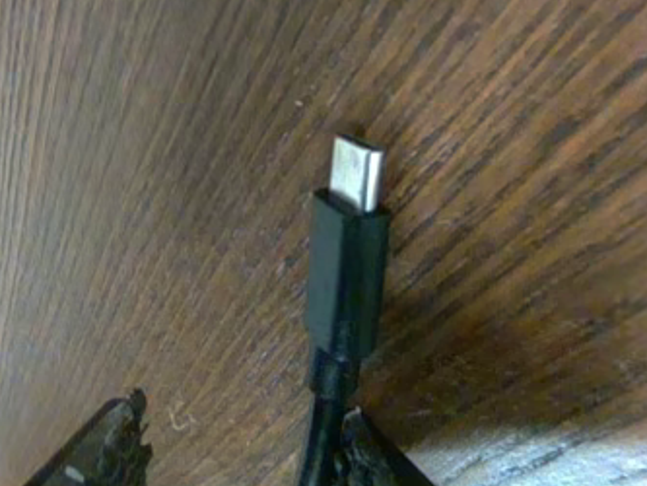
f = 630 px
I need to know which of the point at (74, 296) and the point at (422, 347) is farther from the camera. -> point at (74, 296)
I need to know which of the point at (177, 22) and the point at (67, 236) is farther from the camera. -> point at (67, 236)
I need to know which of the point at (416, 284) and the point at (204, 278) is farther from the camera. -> point at (204, 278)
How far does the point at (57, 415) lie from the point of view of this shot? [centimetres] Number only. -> 17
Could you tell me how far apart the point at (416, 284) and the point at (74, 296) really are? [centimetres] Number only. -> 8
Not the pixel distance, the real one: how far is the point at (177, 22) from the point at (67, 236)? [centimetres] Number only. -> 6
